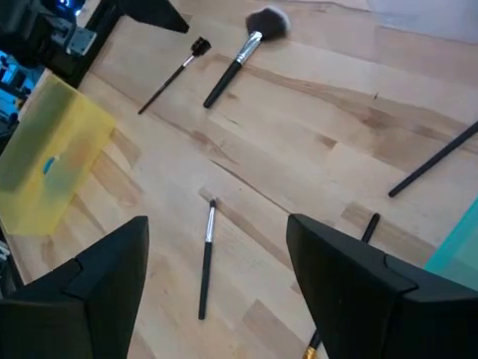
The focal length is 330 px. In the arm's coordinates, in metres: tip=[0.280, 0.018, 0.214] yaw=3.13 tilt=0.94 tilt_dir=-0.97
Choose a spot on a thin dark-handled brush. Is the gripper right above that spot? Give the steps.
Thin dark-handled brush: at (367, 232)
Where the gripper would land: (369, 274)
Gap right in the image ≈ 0.005 m
Gap up in the image ≈ 0.035 m
Image right, in the arm's axes = (cos(yaw), sin(yaw)) = (cos(3.13), sin(3.13)) = (-1.000, 0.012)
Image up, in the arm's axes = (-sin(yaw), cos(yaw)) = (-0.012, -1.000)
Move = gap right * image right + gap up * image up = 0.005 * (-1.000, 0.012) + 0.035 * (-0.012, -1.000) = (-0.005, -0.035) m
Target = tip + move = (0.280, 0.018) + (-0.005, -0.035) = (0.275, -0.017) m
Distance to move = sqrt((-0.005)^2 + (-0.035)^2) = 0.035 m
Lined up (within 0.02 m)? 0.035 >= 0.02, so no
